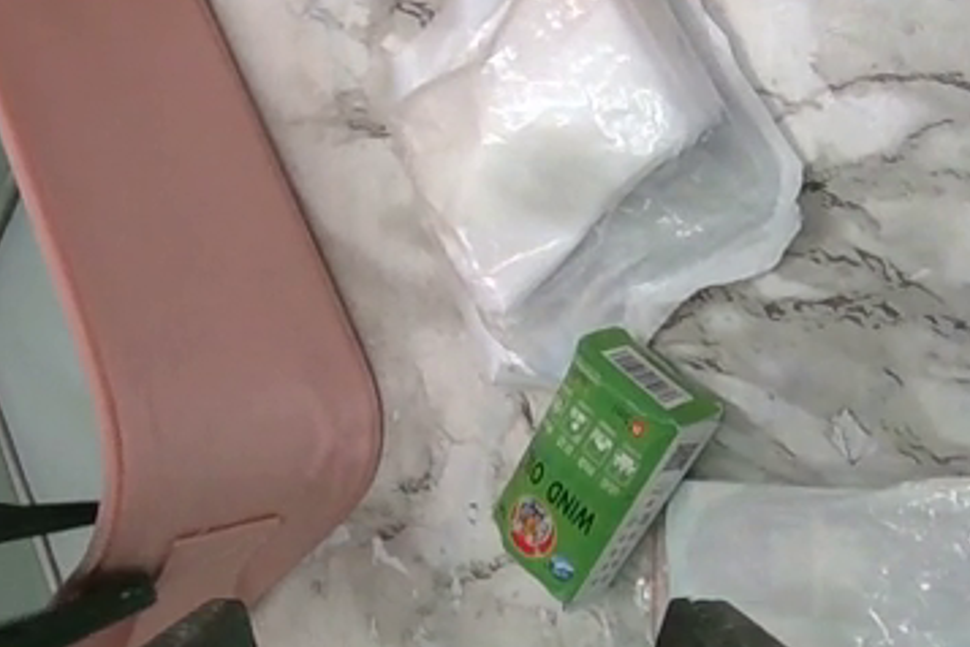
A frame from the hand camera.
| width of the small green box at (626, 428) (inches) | 1.3 |
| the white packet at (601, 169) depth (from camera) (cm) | 22.6 |
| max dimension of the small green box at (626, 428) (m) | 0.059 |
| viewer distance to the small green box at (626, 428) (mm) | 234 |
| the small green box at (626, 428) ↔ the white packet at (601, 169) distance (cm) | 5.5 |
